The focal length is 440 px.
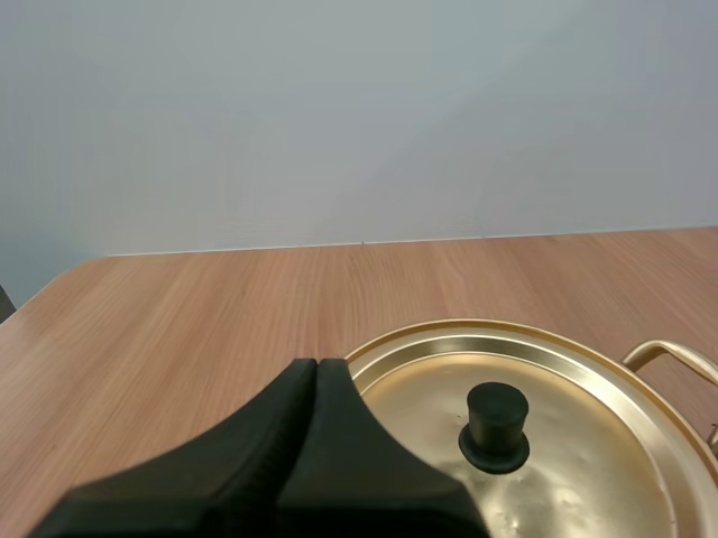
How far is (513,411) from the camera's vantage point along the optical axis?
6.53 inches

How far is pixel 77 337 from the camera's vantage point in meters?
0.376

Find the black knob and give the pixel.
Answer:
(496, 426)

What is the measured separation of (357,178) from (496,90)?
160mm

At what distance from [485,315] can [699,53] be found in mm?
315

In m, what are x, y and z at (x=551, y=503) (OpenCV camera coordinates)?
(0.072, 0.092, 0.169)

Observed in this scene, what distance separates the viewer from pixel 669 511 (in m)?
0.163

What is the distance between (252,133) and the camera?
0.430 m

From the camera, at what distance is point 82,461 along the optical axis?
26.7 cm

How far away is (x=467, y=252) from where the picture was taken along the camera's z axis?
1.539ft

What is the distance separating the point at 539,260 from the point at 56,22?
49.2 centimetres

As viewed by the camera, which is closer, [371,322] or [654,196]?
[371,322]

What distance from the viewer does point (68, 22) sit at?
1.219ft

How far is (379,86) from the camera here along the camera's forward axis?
409mm

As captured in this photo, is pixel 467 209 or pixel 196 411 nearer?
pixel 196 411

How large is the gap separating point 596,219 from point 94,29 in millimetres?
527

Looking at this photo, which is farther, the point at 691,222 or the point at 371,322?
the point at 691,222

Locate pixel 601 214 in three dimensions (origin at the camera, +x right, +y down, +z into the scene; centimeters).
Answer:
(26.1, -5.9, 48.2)
